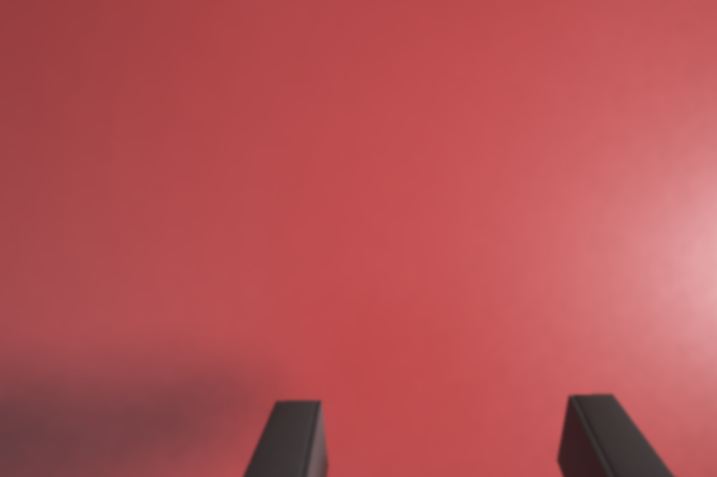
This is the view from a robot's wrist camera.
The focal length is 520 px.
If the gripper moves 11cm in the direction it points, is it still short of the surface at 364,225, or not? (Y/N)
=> N.
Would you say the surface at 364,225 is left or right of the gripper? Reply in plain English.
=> Confirmed: left.
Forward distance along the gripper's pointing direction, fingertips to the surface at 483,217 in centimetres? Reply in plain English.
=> Approximately 6.9cm.
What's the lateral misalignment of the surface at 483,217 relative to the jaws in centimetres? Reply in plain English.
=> Maybe 1.8cm to the right.
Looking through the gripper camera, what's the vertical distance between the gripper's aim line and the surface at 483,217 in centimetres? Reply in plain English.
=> Just 2.3cm up.
